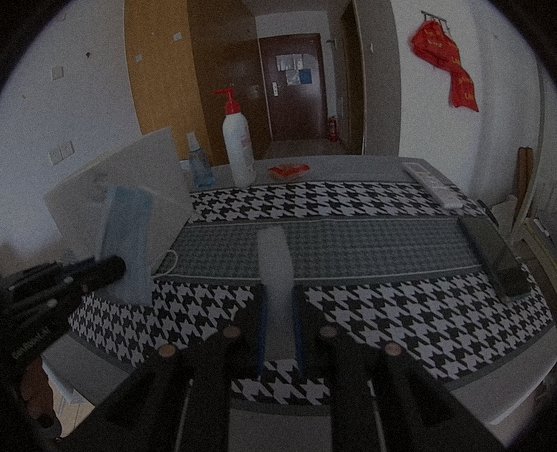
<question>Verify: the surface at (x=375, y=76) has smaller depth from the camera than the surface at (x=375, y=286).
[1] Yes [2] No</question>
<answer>[2] No</answer>
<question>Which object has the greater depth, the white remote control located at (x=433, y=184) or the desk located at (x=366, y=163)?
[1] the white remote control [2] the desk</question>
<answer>[2] the desk</answer>
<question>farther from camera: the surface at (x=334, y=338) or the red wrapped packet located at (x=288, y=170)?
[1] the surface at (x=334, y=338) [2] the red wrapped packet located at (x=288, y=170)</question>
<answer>[2] the red wrapped packet located at (x=288, y=170)</answer>
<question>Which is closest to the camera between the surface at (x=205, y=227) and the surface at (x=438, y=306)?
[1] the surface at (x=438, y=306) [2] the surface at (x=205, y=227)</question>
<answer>[1] the surface at (x=438, y=306)</answer>
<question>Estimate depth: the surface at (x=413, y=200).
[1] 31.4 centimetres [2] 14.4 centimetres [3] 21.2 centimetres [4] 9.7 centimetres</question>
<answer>[1] 31.4 centimetres</answer>
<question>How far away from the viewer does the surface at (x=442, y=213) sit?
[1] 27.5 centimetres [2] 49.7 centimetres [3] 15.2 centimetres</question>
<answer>[1] 27.5 centimetres</answer>
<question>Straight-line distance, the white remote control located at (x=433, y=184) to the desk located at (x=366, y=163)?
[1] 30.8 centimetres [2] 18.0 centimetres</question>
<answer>[2] 18.0 centimetres</answer>
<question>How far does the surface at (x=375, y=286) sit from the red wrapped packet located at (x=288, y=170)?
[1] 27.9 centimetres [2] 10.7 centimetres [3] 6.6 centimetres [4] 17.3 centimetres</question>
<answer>[1] 27.9 centimetres</answer>
